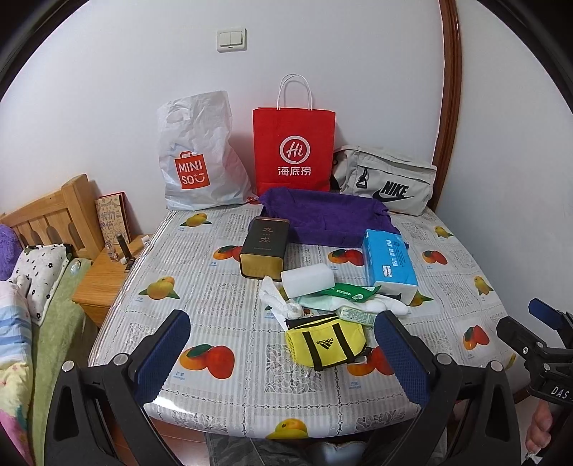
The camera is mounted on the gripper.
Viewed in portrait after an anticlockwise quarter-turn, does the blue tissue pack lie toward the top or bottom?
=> top
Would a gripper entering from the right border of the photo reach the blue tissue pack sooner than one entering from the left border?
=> yes
